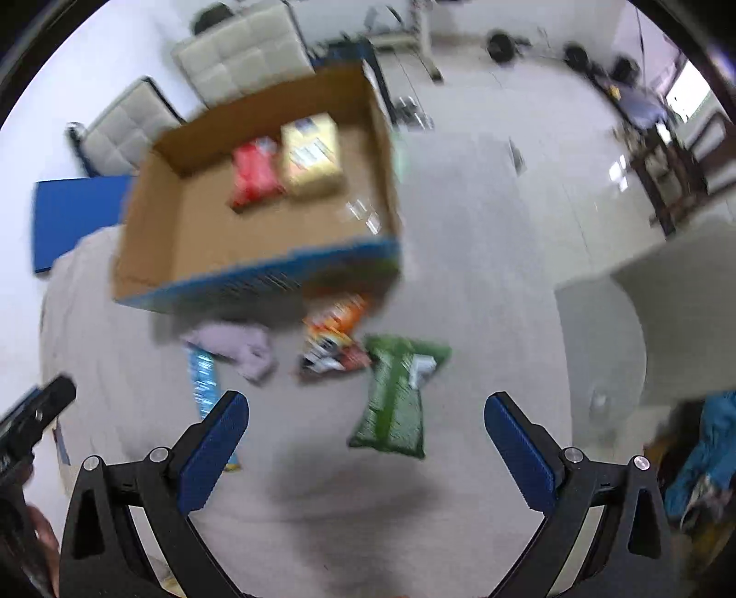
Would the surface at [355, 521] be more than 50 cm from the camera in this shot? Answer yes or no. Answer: no
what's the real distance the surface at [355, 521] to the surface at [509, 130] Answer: 154.2 cm
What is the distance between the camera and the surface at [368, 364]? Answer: 26.4 cm
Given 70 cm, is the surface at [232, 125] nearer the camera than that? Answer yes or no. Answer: yes
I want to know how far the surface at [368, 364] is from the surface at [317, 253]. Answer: 11.7 cm
